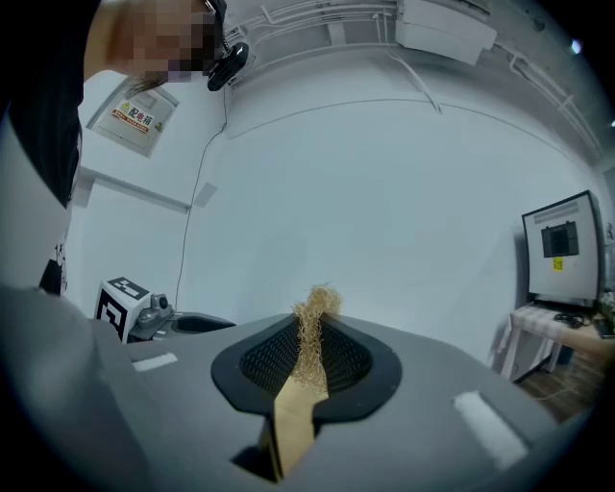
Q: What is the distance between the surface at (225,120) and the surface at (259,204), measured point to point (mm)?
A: 1182mm.
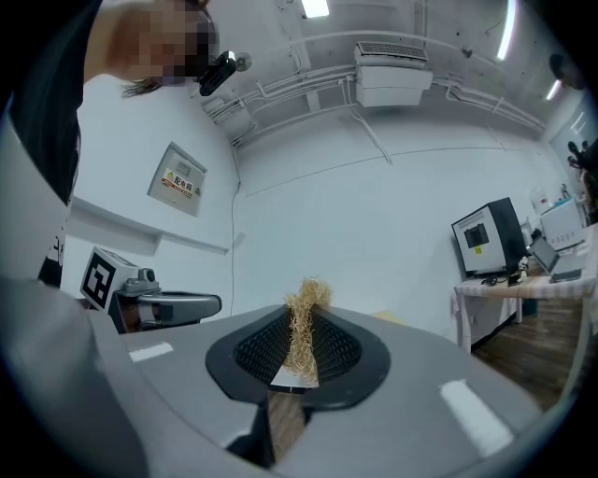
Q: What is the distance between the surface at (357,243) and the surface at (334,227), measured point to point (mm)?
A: 256mm.
